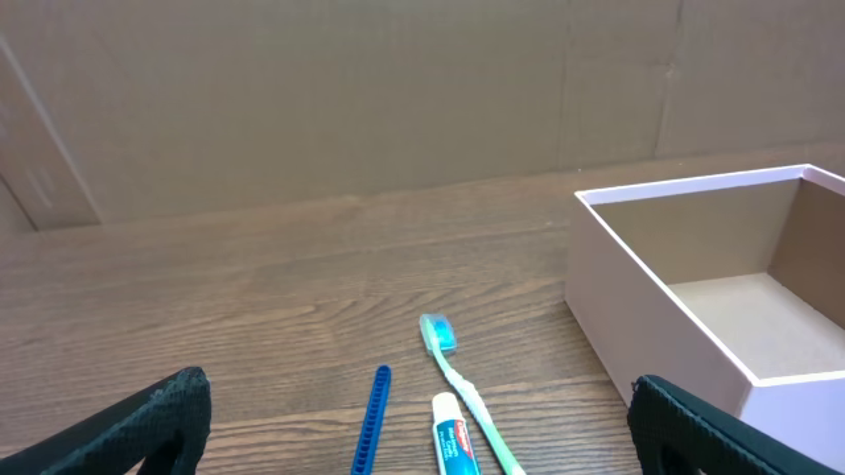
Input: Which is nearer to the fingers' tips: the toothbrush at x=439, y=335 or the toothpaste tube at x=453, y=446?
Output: toothpaste tube
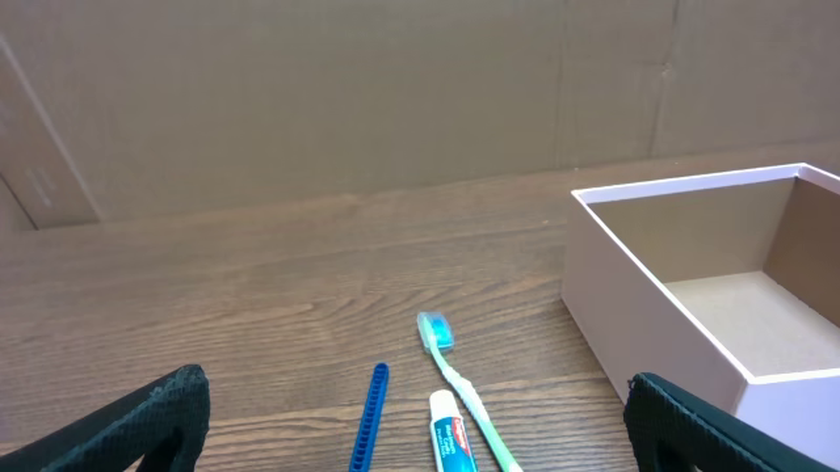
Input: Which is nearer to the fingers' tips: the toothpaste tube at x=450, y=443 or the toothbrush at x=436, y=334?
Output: toothpaste tube
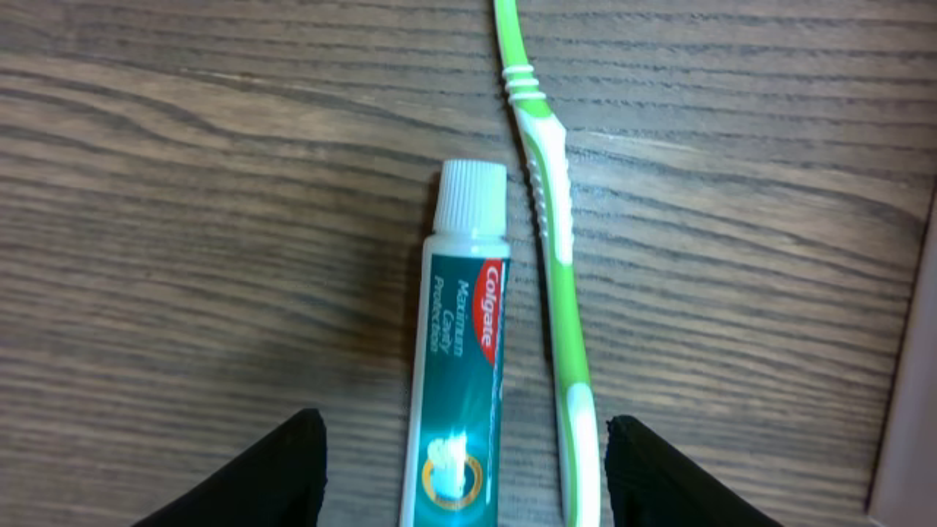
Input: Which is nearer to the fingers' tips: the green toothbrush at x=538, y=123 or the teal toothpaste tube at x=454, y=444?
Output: teal toothpaste tube
